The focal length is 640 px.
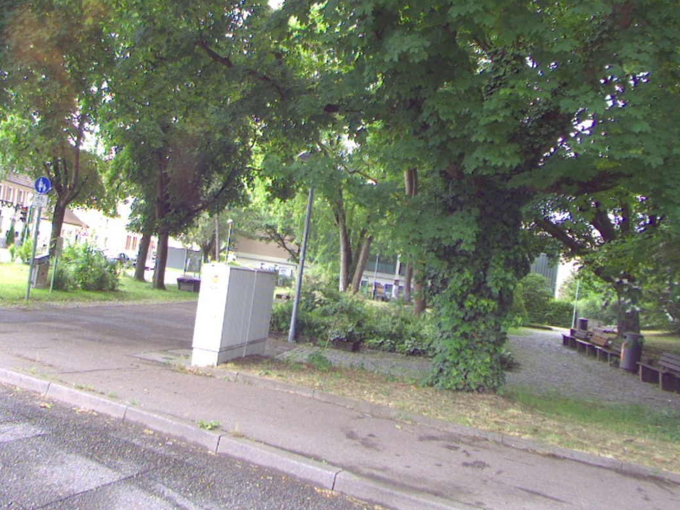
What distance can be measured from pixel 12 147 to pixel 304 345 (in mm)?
17977

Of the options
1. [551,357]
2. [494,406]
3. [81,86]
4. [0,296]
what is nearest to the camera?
[494,406]

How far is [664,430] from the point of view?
8739 mm

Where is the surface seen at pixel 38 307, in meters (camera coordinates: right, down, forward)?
(-6.93, 1.18, 14.00)

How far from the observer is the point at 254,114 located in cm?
977

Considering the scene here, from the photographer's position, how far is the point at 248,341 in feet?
30.7

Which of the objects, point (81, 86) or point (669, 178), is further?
point (81, 86)

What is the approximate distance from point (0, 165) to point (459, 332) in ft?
73.7

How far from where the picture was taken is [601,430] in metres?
8.07

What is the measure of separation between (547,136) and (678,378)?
31.1 ft

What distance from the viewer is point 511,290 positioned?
7.92m

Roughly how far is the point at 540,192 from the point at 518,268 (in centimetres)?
100

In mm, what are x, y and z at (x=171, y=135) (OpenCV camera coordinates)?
(-6983, -4759, 25807)

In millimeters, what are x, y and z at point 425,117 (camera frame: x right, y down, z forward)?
(888, -1397, 6944)

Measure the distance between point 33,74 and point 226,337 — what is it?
22.6 feet

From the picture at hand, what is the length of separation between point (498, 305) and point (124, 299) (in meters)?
14.3

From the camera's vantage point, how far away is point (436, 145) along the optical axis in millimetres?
7213

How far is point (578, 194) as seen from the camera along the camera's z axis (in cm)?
839

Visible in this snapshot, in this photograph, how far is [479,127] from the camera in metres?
6.50

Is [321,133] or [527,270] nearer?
[527,270]

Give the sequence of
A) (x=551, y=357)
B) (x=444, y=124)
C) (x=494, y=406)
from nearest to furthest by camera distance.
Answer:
1. (x=444, y=124)
2. (x=494, y=406)
3. (x=551, y=357)

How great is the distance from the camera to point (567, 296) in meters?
67.0

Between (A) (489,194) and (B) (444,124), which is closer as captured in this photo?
(B) (444,124)
